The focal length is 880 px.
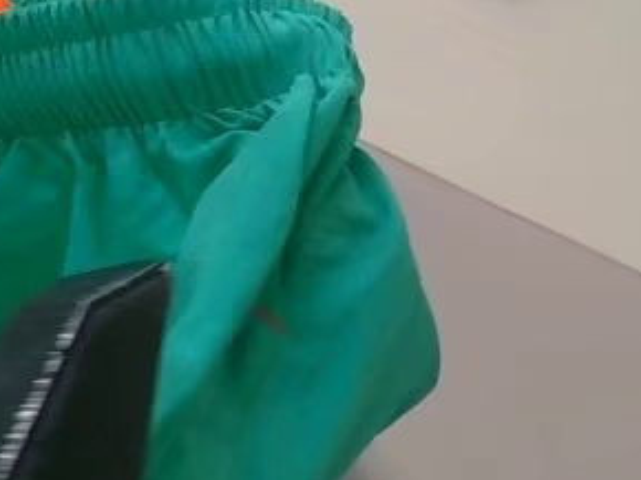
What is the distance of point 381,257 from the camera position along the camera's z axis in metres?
0.143

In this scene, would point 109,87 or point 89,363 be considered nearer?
point 89,363

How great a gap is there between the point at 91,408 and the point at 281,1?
0.096 m

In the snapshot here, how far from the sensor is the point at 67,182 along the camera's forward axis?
6.58 inches

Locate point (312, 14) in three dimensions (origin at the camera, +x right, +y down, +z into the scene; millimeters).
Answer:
(-1, -39, 150)

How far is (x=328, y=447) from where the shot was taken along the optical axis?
14.0cm

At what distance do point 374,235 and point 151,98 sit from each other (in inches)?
1.85

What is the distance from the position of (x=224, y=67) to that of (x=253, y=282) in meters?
0.045

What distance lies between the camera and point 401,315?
148 millimetres

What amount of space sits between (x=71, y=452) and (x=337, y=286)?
0.076 m

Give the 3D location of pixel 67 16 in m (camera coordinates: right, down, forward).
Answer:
(-0.044, -0.039, 0.154)

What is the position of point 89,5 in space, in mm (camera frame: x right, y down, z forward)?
(-40, -40, 153)

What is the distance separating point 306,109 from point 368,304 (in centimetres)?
3.3

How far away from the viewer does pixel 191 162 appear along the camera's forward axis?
15.5 centimetres

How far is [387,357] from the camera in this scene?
0.147m

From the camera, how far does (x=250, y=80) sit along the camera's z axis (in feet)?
0.495

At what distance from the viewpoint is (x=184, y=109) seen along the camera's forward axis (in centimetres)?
15.4

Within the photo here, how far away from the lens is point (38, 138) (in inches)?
6.53

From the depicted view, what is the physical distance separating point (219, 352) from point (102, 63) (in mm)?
63
